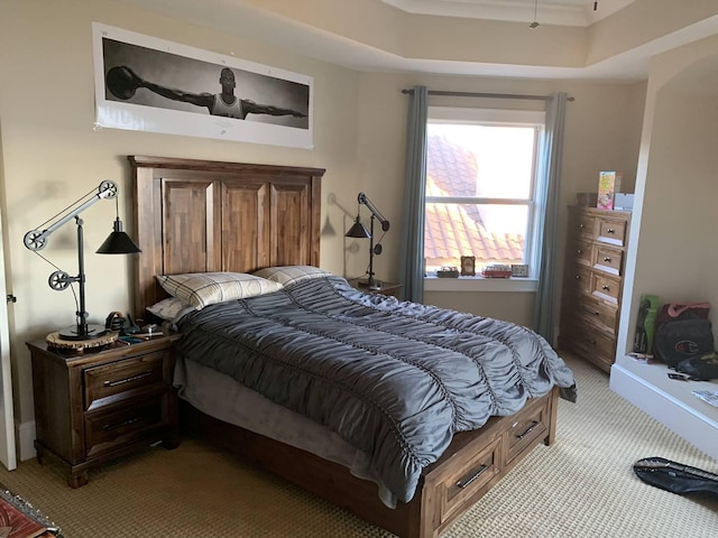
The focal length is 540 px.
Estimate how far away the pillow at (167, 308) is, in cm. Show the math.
Opposite edges: (146, 308), (195, 310)
Actual span ≈ 27.1 cm
Apparent span = √((195 − 146)² + (310 − 308)²) = 49 px
Depth = focal length × actual span / apparent span = 540 × 27.1 / 49 = 298.7 cm
